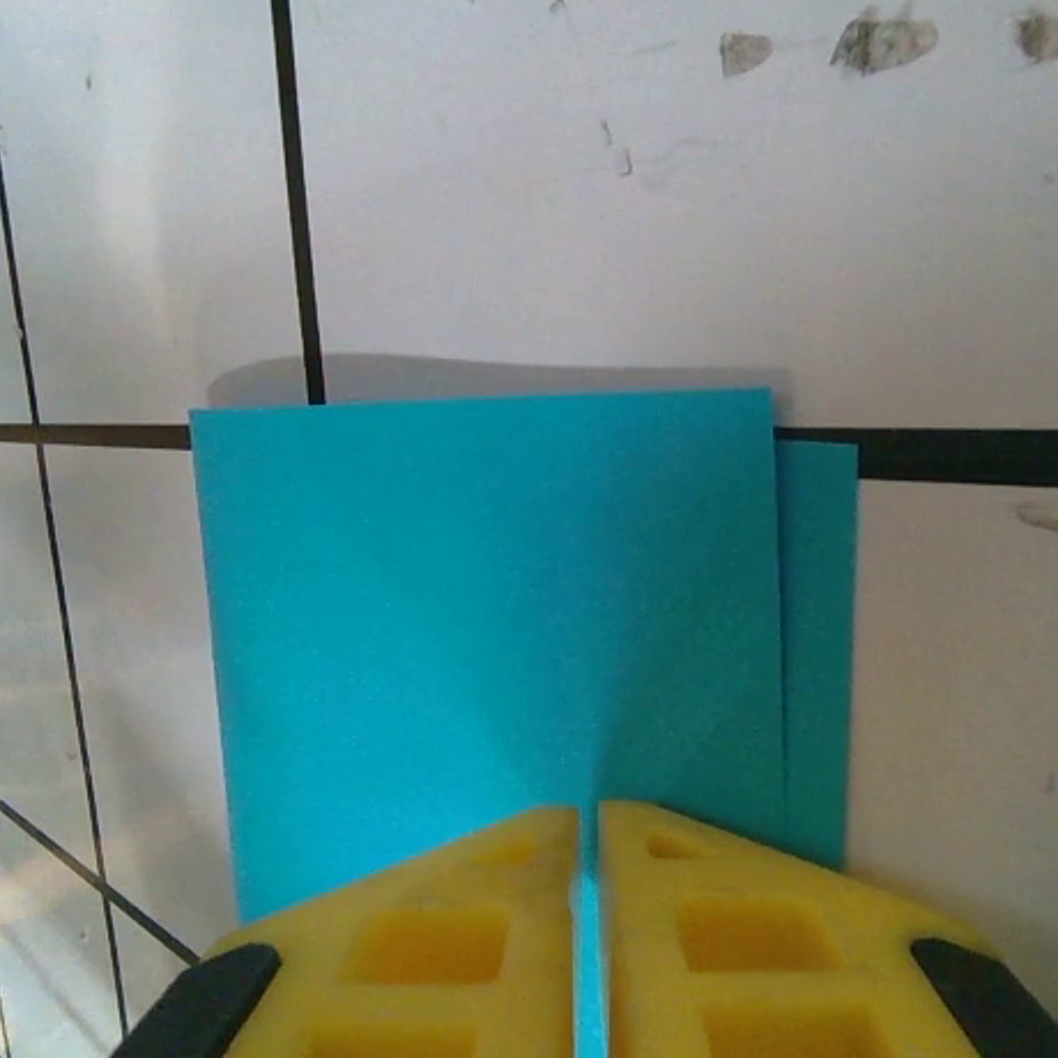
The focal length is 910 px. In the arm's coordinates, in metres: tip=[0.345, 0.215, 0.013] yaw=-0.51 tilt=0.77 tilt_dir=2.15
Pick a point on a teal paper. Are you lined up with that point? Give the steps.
Teal paper: pixel (495, 608)
Where the gripper would land, going straight down: (606, 841)
Offset right in the image ≈ -0.009 m
Offset up in the image ≈ 0.025 m
Image right, in the arm's axes = (cos(yaw), sin(yaw)) = (cos(-0.51), sin(-0.51)) = (0.873, -0.488)
Image up, in the arm's axes = (-sin(yaw), cos(yaw)) = (0.488, 0.873)
Move = offset right * image right + offset up * image up = -0.009 * (0.873, -0.488) + 0.025 * (0.488, 0.873) = (0.004, 0.026) m
New position = tip + move = (0.345, 0.215) + (0.004, 0.026) = (0.349, 0.241) m
Length of the move = sqrt(0.004^2 + 0.026^2) = 0.026 m
Lined up (within 0.02 m)? 0.026 >= 0.02, so no
